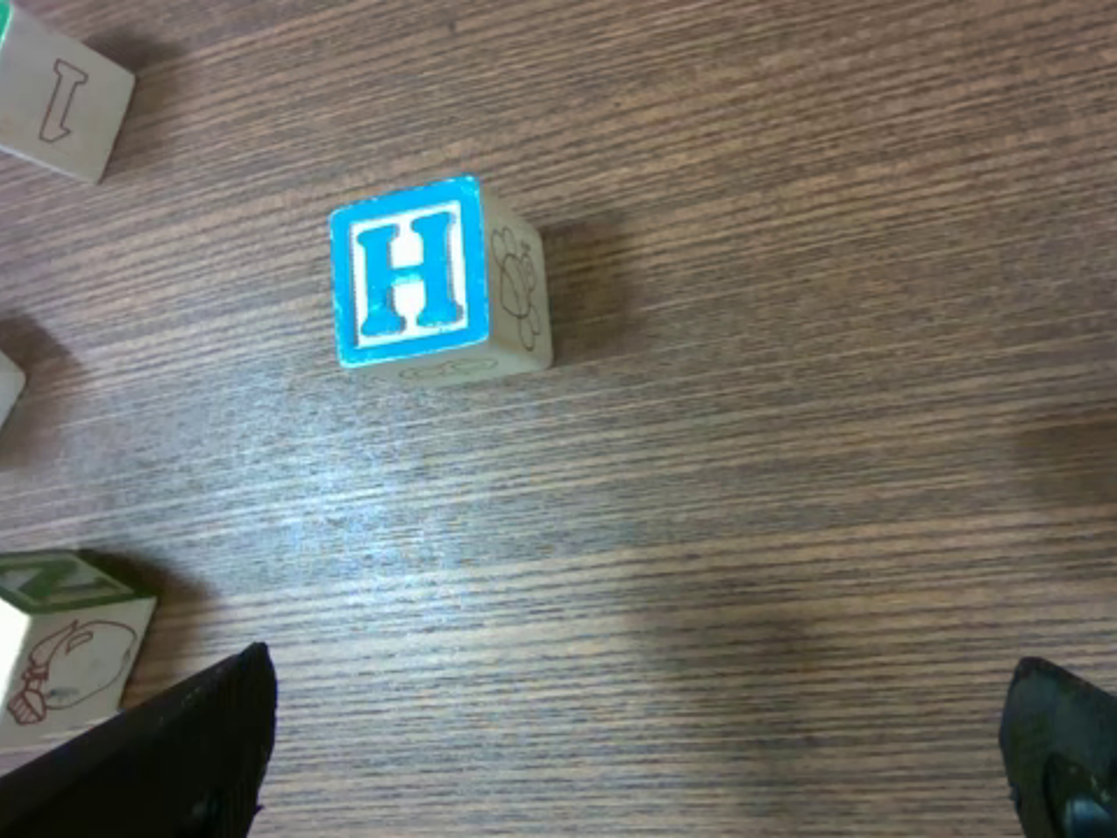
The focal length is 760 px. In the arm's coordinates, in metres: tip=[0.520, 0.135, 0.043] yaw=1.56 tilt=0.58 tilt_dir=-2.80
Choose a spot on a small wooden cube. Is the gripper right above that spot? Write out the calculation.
Small wooden cube: at (438, 252)
Going straight down, the gripper lands at: (700, 630)
Offset right in the image ≈ -0.040 m
Offset up in the image ≈ 0.067 m
Image right, in the arm's axes = (cos(yaw), sin(yaw)) = (cos(1.56), sin(1.56)) = (0.011, 1.000)
Image up, in the arm's axes = (-sin(yaw), cos(yaw)) = (-1.000, 0.011)
Move = offset right × image right + offset up × image up = -0.040 × (0.011, 1.000) + 0.067 × (-1.000, 0.011) = (-0.067, -0.039) m
Goal = tip + move = (0.520, 0.135) + (-0.067, -0.039) = (0.453, 0.096) m
Length of the move = √((-0.067)² + (-0.039)²) = 0.078 m
Lined up (within 0.02 m)? 0.078 ≥ 0.02, so no
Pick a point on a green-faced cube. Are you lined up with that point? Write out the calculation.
Green-faced cube: at (29, 627)
Going straight down, the gripper lands at: (700, 630)
Offset right in the image ≈ -0.130 m
Offset up in the image ≈ -0.001 m
Image right, in the arm's axes = (cos(yaw), sin(yaw)) = (cos(1.56), sin(1.56)) = (0.011, 1.000)
Image up, in the arm's axes = (-sin(yaw), cos(yaw)) = (-1.000, 0.011)
Move = offset right × image right + offset up × image up = -0.130 × (0.011, 1.000) + (-0.001) × (-1.000, 0.011) = (0.000, -0.130) m
Goal = tip + move = (0.520, 0.135) + (0.000, -0.130) = (0.520, 0.005) m
Length of the move = √(0.000² + (-0.130)²) = 0.130 m
Lined up (within 0.02 m)? 0.130 ≥ 0.02, so no
